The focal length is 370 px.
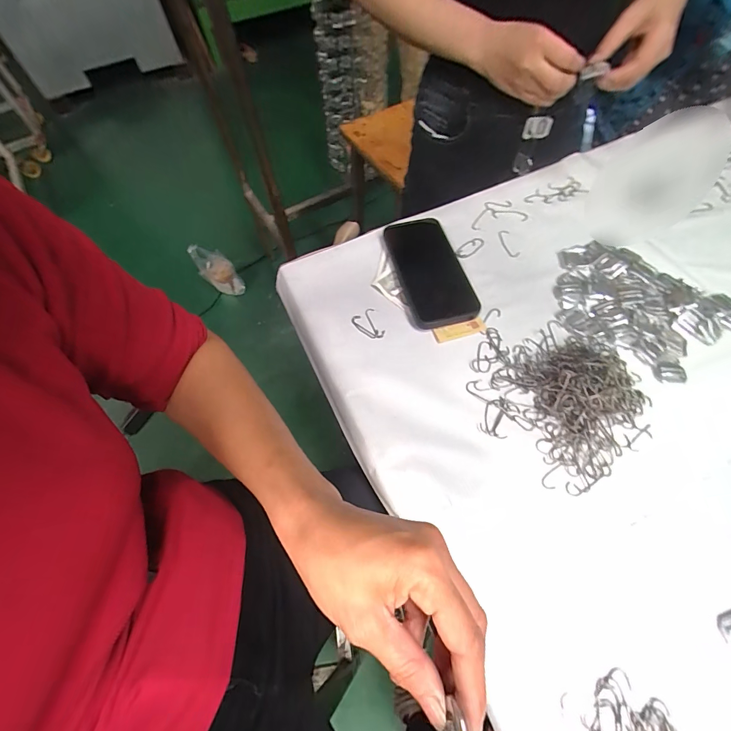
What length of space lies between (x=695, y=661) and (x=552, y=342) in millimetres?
297

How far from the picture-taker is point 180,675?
25.1cm

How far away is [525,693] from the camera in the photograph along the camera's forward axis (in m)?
0.284

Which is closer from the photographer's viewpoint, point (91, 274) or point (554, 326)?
point (91, 274)

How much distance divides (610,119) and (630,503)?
3.559 ft

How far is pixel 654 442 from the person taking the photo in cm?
37.4

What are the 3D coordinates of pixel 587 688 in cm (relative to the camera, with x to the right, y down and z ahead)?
(16.9, 24.6, 28.3)

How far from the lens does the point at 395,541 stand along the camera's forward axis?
0.188m

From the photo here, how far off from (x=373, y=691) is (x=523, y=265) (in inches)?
39.34

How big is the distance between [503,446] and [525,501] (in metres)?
0.054

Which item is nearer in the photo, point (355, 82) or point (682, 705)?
point (682, 705)

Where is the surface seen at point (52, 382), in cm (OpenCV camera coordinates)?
(-14.5, 0.8, 17.2)

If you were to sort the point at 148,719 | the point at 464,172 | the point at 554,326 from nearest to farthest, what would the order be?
1. the point at 148,719
2. the point at 554,326
3. the point at 464,172

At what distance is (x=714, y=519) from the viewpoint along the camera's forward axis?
33.7 cm

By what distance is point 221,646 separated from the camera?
0.896 feet

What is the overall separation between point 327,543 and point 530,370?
30.7cm

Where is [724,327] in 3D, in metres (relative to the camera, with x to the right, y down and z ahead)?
(0.421, -0.044, 0.436)

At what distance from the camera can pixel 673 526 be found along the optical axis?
1.107 ft

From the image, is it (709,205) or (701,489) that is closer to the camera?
(701,489)

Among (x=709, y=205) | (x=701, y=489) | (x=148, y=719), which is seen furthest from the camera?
(x=709, y=205)

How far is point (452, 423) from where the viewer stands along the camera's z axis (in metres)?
0.383

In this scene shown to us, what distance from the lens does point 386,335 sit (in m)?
0.444

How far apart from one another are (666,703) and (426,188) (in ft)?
2.768
